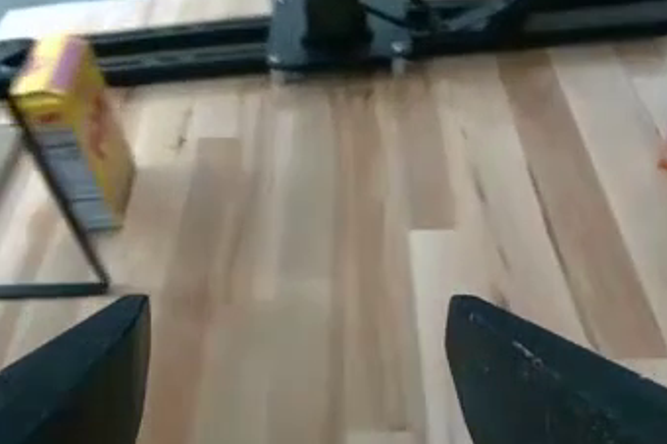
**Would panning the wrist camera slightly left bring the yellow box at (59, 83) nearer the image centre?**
yes

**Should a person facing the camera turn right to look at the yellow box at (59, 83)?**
yes

